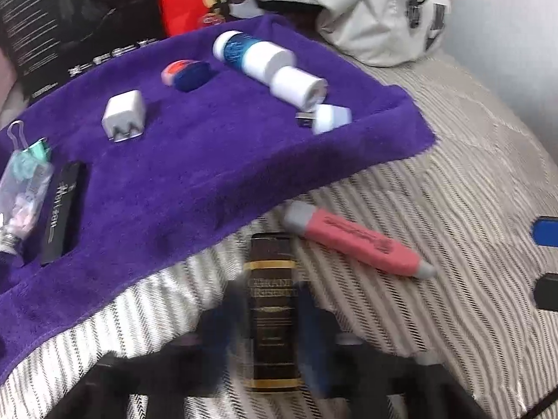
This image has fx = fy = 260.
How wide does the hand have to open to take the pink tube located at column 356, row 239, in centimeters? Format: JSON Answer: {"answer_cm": 1.8}
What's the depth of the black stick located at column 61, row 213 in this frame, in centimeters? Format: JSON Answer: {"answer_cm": 13.0}
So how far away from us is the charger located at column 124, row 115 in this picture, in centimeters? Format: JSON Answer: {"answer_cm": 15.9}
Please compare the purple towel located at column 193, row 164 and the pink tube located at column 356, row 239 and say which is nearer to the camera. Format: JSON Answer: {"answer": "pink tube"}
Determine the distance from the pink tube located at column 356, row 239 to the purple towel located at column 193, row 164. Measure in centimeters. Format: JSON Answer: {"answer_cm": 10.9}
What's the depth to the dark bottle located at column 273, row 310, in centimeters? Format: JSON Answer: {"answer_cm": 11.4}
